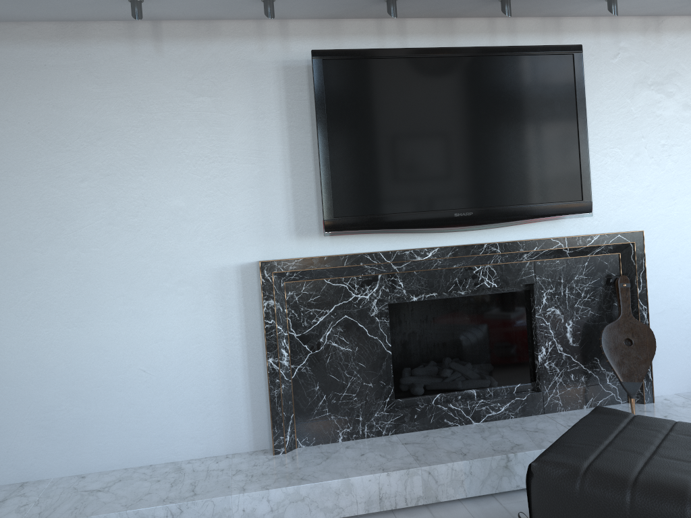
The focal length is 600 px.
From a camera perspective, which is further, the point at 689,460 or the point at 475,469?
the point at 475,469

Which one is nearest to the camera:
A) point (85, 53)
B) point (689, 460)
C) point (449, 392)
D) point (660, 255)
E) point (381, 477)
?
point (689, 460)

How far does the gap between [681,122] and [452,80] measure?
117 centimetres

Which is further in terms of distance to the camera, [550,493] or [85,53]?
[85,53]

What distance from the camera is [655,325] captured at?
2.74 metres

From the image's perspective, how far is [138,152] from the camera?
2329 millimetres

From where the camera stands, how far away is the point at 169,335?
7.72 feet

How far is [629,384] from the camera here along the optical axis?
2499mm

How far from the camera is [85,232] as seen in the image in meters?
2.30

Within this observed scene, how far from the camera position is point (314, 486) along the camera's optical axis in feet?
6.80

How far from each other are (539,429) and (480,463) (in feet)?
1.27

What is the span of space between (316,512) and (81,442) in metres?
0.95

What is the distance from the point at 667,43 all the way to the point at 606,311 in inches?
49.7

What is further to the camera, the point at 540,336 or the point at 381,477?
the point at 540,336

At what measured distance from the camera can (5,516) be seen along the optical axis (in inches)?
78.0

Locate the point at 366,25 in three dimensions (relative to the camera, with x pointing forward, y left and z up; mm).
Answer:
(2490, -89, 871)

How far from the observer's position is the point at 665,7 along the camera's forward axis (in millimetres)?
2622

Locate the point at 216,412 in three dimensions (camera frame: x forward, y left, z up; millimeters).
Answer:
(2390, 514, -709)

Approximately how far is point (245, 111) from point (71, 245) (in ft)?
2.79

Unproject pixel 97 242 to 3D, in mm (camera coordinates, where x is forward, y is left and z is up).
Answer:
(2305, 956, -29)

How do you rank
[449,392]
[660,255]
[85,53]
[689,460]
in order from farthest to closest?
[660,255]
[449,392]
[85,53]
[689,460]

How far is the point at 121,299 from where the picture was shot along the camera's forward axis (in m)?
2.32

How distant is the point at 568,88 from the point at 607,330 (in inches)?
41.2
